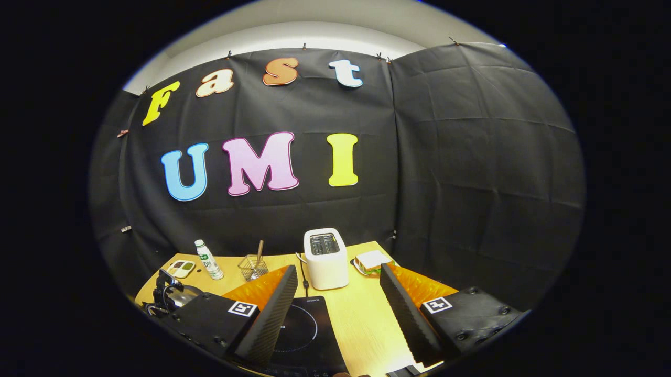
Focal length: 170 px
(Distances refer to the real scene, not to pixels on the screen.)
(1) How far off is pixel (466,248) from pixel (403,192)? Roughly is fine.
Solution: As the crow flies, pixel (403,192) to pixel (466,248) is 0.55 m.
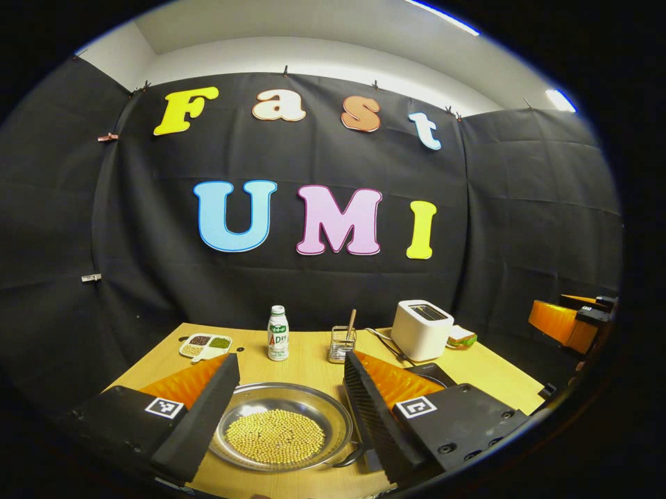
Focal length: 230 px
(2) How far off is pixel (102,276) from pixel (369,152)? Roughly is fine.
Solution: As the crow flies, pixel (369,152) to pixel (102,276) is 1.30 m.
